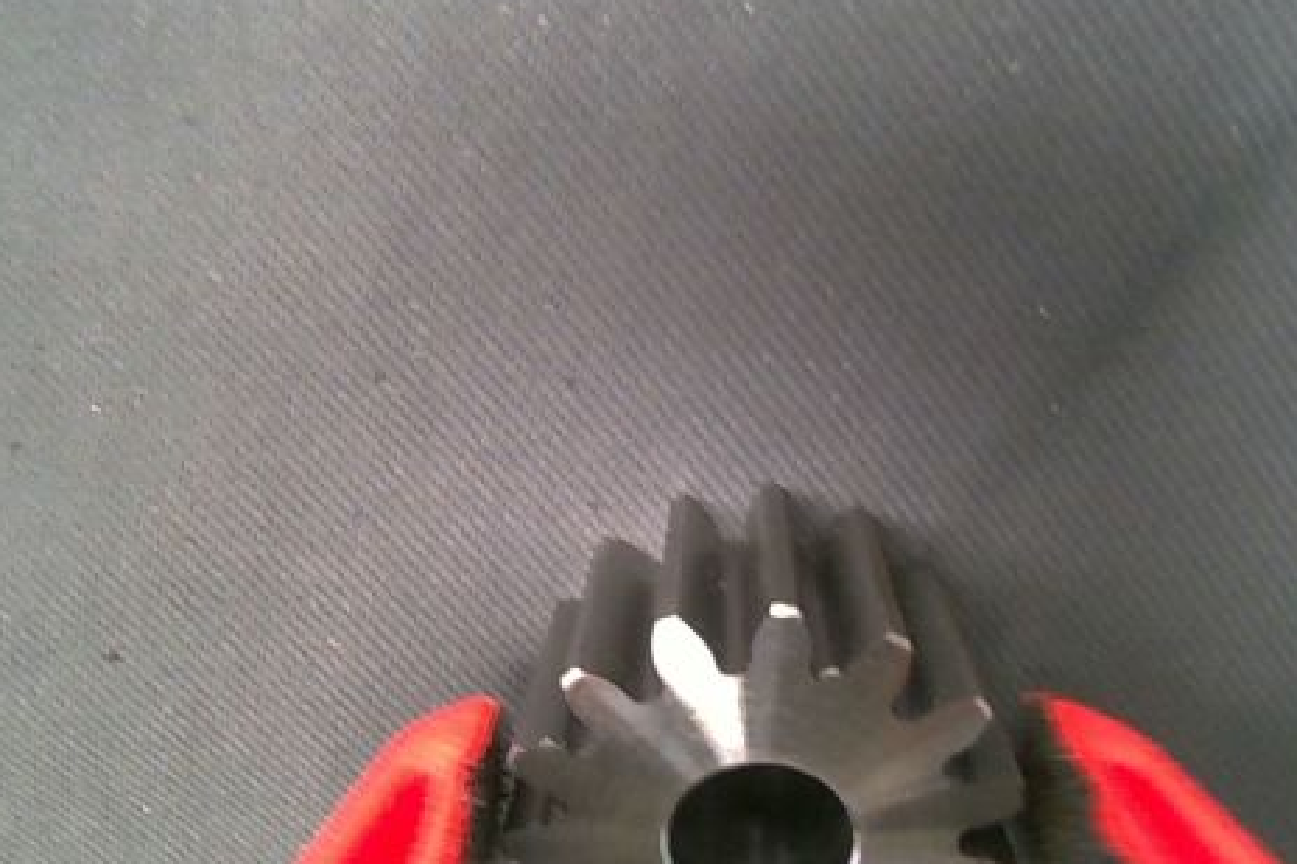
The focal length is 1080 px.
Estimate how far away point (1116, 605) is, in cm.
10.1
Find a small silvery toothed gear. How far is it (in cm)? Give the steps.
Location: (767, 775)
Edge pixels: (516, 738), (1023, 784)
Size in the image = sqrt((1023 - 516)**2 + (784 - 738)**2) = 509 px
Real size ~ 3.8 cm
Distance from the camera = focal length * real size / size in the image = 1080 * 3.8 / 509 = 8.1 cm
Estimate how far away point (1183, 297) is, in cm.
9.2
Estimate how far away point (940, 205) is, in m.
0.09
